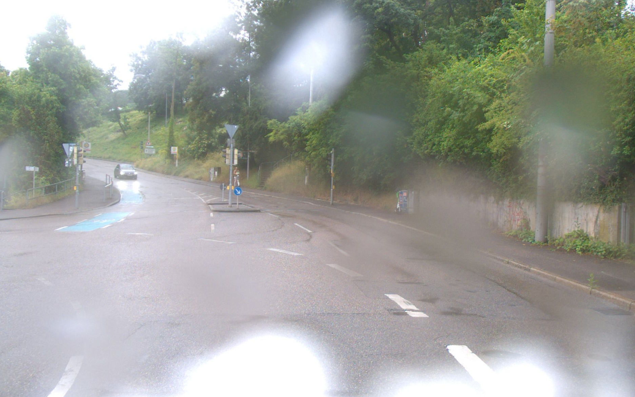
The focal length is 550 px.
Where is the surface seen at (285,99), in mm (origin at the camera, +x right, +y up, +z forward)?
(-3068, 9052, 52852)

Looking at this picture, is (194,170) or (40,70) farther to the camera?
(194,170)

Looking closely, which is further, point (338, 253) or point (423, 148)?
point (423, 148)

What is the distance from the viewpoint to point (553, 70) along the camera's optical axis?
47.0 feet

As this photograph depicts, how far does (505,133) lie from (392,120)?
10231 millimetres

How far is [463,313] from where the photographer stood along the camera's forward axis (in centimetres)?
743

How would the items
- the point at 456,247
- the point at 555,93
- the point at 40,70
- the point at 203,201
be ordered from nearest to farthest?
the point at 555,93 < the point at 456,247 < the point at 203,201 < the point at 40,70

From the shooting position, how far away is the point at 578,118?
1178 cm

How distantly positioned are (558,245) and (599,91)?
407 cm

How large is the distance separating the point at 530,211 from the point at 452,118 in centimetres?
490

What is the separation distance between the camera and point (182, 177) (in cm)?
6480

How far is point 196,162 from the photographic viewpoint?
67.0 m

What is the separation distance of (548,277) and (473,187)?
11065 mm

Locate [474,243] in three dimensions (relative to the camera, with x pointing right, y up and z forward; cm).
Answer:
(422, -116, 1466)

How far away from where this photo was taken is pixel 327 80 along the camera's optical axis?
33771 mm

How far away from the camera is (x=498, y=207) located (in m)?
18.8

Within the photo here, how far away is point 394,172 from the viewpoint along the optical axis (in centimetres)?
3075

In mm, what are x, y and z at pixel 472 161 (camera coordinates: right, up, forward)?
(5745, 1294, 20306)

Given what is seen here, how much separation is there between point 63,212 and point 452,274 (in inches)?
899

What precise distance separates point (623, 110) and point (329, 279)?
7.13m

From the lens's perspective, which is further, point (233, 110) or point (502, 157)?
point (233, 110)

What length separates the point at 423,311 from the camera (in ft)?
24.0

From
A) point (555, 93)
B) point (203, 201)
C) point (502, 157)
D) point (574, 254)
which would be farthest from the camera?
point (203, 201)
